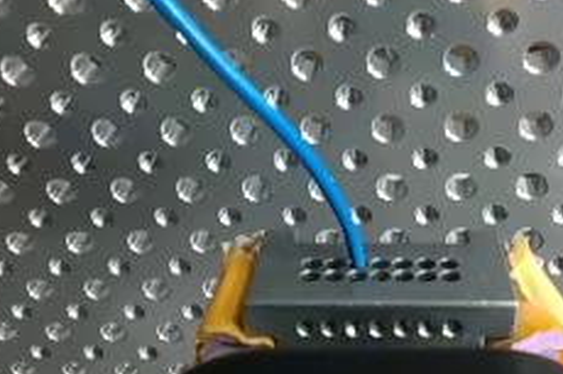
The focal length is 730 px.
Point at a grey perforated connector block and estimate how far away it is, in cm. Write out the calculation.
Position in the image: (429, 299)
Endpoints: (250, 289), (512, 289)
Size in pixels = 512 − 250 = 262 px
Physical size ≈ 4.0 cm
Distance from the camera = focal length × physical size / size in pixels = 730 × 4.0 / 262 = 11.1 cm
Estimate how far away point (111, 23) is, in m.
0.193
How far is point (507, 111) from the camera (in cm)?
19.8
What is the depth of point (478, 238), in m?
0.126
